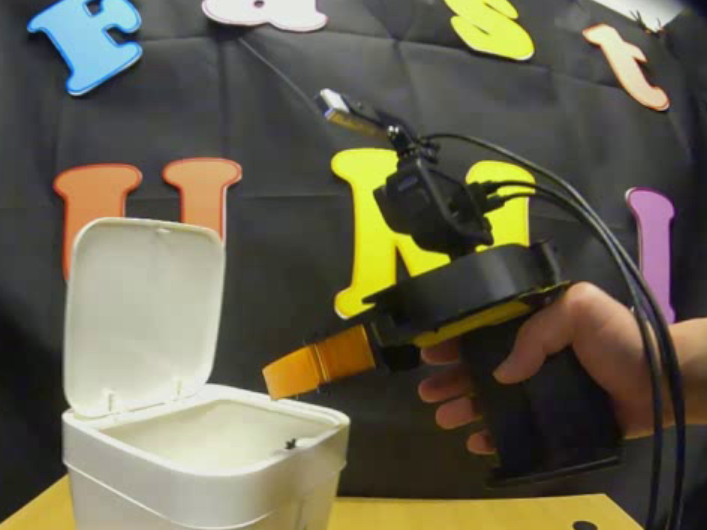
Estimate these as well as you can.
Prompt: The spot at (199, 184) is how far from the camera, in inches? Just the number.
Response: 27.8

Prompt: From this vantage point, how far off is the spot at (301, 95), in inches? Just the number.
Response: 29.3

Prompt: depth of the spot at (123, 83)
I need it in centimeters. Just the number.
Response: 72.1

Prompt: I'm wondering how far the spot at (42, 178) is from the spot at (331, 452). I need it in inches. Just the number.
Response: 27.1

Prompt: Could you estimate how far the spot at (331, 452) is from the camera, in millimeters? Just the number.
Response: 343

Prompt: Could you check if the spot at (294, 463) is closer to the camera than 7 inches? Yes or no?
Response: No.

